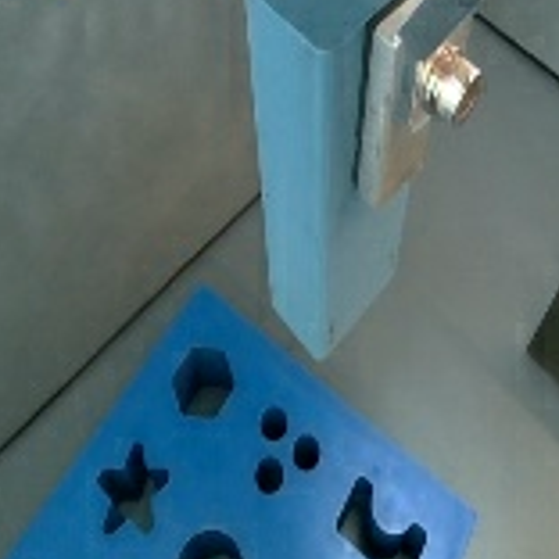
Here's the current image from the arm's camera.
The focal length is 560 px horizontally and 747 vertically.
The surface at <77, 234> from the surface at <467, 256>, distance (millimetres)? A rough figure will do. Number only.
329
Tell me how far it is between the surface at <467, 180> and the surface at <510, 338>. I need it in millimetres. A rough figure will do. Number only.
130
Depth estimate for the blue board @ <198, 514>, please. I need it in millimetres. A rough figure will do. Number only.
357
